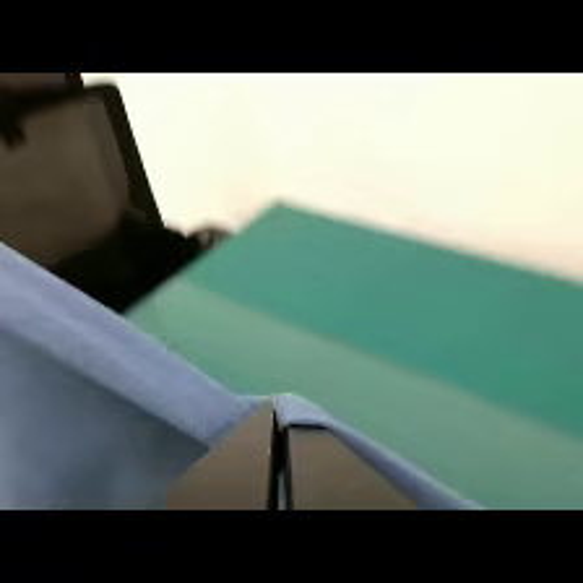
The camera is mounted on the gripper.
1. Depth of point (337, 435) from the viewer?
13.9 centimetres
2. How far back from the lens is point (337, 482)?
11.5 centimetres
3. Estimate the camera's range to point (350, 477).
11.7 centimetres
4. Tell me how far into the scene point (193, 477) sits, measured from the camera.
11.7 centimetres
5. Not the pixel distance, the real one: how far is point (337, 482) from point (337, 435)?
2.4 centimetres
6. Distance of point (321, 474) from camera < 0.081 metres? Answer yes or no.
no
